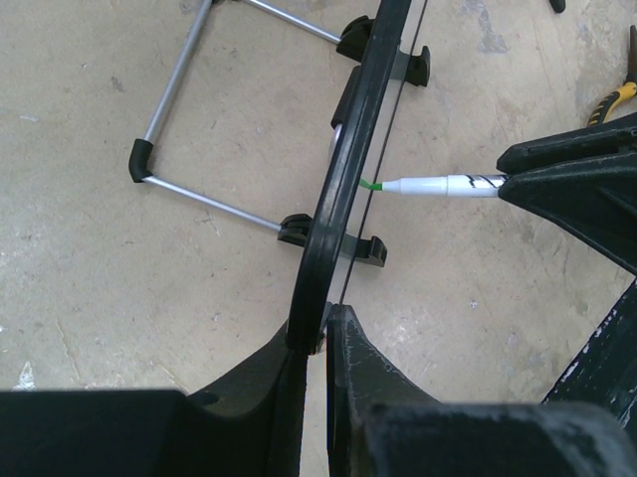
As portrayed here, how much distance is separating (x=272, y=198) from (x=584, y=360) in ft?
0.933

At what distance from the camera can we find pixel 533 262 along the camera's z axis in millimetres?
339

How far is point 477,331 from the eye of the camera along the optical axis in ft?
1.037

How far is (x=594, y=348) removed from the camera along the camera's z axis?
33.9 centimetres

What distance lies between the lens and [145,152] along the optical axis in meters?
0.272

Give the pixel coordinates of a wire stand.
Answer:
(175,83)

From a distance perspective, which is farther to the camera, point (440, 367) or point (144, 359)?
point (440, 367)

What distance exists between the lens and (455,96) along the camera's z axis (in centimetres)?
34.4

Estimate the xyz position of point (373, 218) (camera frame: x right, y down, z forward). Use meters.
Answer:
(0.040, -0.015, 0.309)

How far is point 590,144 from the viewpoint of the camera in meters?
0.164

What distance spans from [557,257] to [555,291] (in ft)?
0.094

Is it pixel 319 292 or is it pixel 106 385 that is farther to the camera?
pixel 106 385

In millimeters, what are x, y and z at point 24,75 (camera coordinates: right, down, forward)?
(-176, -98, 267)

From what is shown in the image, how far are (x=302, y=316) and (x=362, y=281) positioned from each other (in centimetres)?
19.3

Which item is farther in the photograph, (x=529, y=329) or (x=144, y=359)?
(x=529, y=329)

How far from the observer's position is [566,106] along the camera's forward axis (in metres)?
0.374

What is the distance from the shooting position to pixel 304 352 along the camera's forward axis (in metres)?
0.098

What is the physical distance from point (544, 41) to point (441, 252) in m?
0.233
